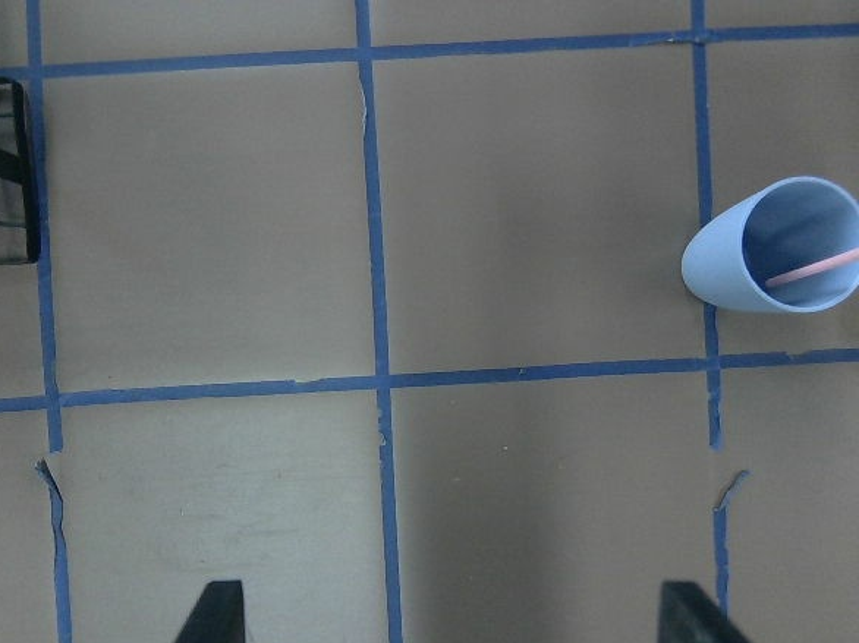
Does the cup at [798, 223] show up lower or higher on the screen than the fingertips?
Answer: higher
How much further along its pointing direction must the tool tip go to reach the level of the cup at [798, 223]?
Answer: 11.5 inches
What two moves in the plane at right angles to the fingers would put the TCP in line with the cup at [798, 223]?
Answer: 9.6 inches to the right / 4.3 inches up
